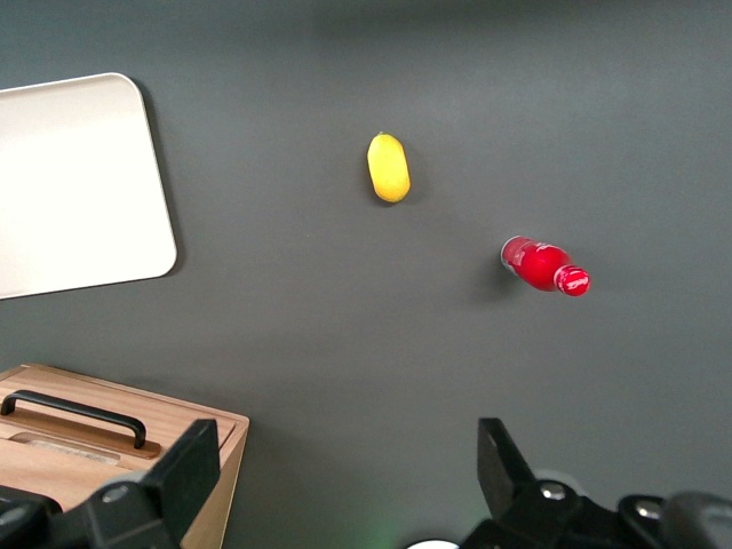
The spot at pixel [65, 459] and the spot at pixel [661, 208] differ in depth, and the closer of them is the spot at pixel [65, 459].
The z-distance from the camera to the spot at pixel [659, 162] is 0.565 m.
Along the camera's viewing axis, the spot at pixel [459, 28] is 0.541 m out.
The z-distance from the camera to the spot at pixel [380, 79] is 0.554 m.
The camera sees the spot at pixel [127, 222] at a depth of 0.591 m.
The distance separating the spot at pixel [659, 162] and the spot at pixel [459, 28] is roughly 0.310 m.
